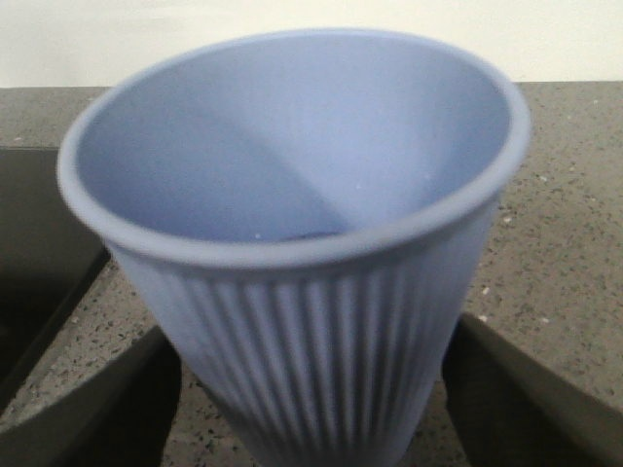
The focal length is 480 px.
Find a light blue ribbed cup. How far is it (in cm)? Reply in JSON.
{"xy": [384, 140], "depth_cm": 11.5}
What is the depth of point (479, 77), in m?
0.087
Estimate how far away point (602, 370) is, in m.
0.161
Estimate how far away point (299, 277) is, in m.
0.059
